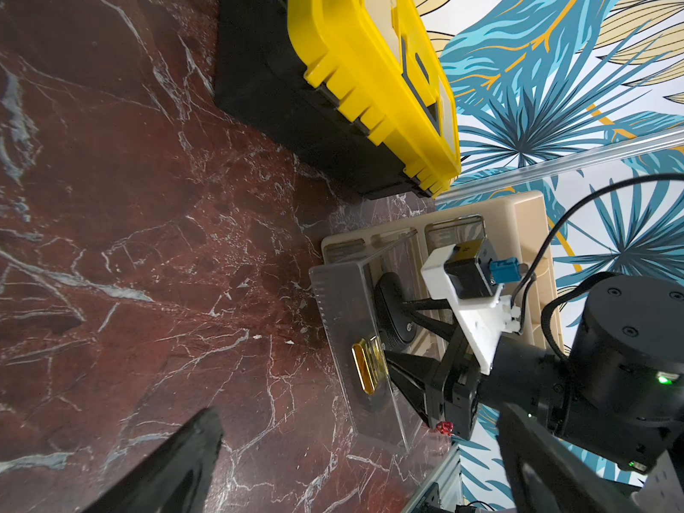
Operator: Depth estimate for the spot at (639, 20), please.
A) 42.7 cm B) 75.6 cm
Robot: A
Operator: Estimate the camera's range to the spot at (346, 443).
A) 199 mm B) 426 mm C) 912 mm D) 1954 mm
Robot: B
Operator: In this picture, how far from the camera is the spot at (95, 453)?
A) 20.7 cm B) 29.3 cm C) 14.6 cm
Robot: A
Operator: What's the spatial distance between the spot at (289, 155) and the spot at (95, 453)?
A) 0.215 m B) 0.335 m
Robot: B
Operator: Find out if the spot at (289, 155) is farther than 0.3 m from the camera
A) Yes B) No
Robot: A
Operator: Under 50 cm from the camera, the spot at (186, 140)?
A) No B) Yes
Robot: B
